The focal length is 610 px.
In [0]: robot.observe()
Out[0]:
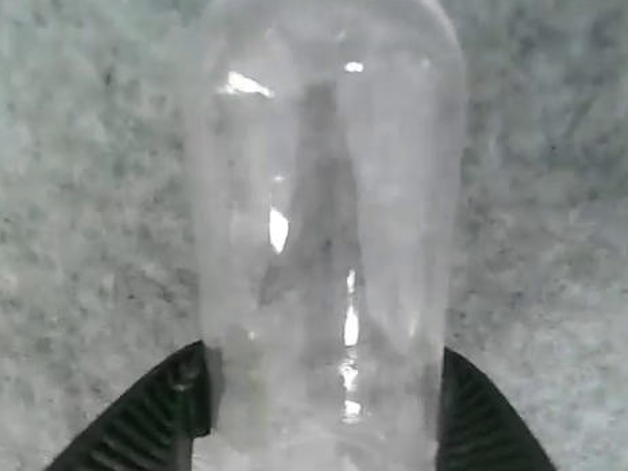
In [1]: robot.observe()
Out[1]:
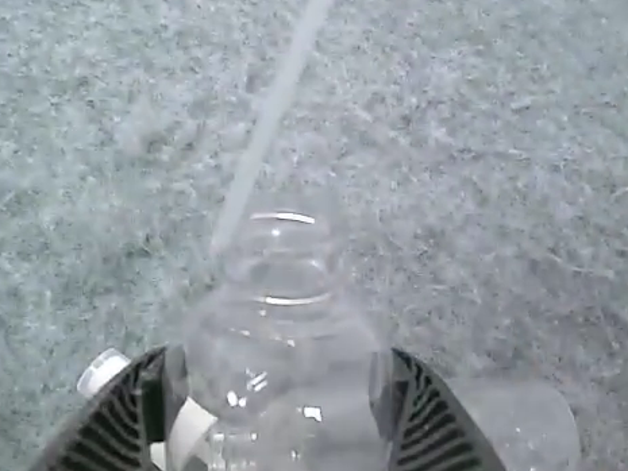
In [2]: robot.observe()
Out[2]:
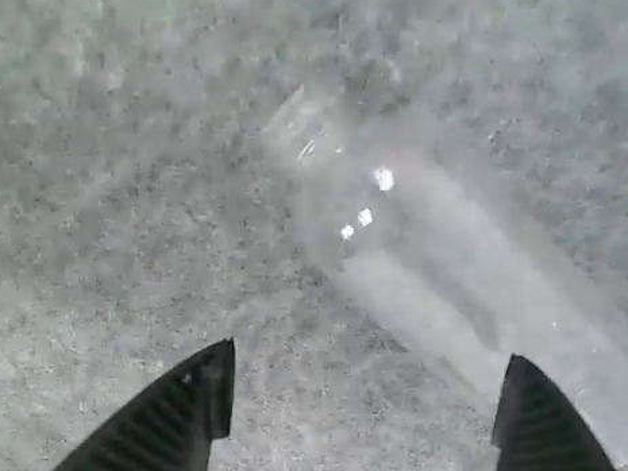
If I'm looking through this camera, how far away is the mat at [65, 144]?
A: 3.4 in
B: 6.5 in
B
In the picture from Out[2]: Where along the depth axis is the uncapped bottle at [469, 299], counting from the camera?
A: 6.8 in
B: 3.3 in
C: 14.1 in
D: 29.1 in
A
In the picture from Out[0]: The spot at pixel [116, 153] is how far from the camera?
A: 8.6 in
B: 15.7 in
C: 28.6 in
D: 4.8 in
D
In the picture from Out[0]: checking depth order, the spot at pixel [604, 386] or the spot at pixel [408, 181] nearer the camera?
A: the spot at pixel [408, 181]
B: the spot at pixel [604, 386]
A
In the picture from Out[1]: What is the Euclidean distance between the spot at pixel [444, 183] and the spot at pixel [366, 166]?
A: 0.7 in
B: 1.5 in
B
